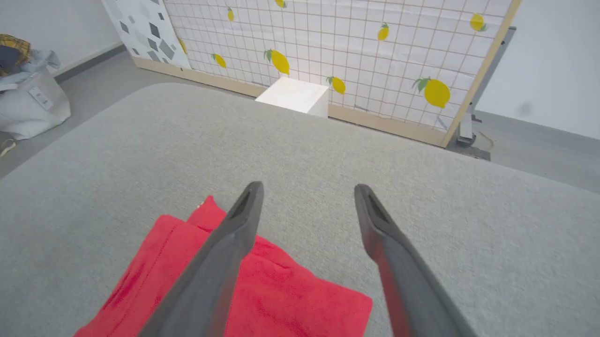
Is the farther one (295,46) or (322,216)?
(295,46)

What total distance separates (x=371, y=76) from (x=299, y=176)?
63.8 cm

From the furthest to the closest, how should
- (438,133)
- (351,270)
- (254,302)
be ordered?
(438,133)
(351,270)
(254,302)

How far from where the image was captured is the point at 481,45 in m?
0.601

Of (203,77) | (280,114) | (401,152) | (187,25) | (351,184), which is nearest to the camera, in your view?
(351,184)

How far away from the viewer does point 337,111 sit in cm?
97.6

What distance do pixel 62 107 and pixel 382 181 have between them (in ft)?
5.310

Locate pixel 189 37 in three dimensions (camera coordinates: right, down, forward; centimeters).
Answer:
(-53.5, -62.2, 109.6)

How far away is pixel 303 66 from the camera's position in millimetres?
907

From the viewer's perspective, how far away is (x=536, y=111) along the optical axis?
792mm

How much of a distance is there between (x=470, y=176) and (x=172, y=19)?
1333 mm

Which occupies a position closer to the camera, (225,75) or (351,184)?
(351,184)

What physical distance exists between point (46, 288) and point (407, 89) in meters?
0.929

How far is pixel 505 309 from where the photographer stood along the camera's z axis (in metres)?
0.200

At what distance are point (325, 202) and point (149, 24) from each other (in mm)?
1425

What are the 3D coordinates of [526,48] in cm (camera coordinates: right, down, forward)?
(70.7, -37.0, 69.2)

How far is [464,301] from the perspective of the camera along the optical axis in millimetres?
206

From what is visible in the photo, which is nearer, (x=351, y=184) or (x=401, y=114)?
(x=351, y=184)

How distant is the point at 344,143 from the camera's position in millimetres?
370

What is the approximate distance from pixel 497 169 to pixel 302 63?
0.755 m

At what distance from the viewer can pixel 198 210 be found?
10.22 inches

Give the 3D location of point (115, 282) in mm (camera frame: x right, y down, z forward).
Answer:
(-198, 124, 240)

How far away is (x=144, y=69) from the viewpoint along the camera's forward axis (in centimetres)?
149.8
